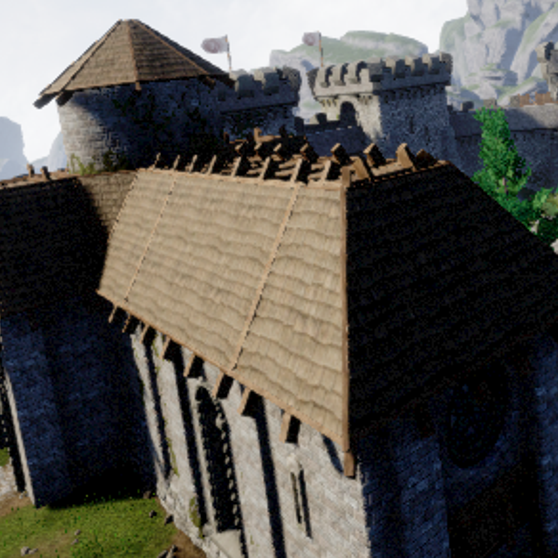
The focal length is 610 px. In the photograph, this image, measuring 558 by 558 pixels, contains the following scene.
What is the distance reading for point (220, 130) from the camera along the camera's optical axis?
22.1 meters

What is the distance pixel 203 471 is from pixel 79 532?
14.4 ft

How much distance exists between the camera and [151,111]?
19770mm

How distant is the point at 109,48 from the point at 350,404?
15.9 m

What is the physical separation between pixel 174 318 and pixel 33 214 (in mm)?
7343

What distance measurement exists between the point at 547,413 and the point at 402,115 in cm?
5017

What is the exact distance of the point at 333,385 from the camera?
32.6 ft

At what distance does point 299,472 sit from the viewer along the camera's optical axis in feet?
39.6

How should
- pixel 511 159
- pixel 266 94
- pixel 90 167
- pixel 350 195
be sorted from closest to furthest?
1. pixel 350 195
2. pixel 511 159
3. pixel 90 167
4. pixel 266 94

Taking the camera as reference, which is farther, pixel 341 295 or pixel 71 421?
pixel 71 421

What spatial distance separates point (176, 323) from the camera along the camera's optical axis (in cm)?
1455

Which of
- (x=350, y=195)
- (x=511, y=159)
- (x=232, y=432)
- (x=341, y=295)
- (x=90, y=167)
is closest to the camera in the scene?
(x=341, y=295)

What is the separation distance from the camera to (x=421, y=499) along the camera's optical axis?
10.9 meters

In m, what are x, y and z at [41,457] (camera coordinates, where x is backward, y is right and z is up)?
(-19.87, -6.67, -4.84)

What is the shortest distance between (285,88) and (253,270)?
40976mm

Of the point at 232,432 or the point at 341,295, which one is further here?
the point at 232,432

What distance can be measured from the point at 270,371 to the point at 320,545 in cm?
343

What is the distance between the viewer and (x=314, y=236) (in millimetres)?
11440

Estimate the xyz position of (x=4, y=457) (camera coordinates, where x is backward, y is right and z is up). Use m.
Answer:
(-23.78, -9.16, -5.74)

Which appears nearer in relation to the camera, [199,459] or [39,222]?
[199,459]

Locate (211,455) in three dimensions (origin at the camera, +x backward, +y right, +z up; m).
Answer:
(-15.99, -1.51, -4.02)

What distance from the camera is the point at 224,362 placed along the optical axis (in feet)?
41.3

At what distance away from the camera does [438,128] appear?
202 feet
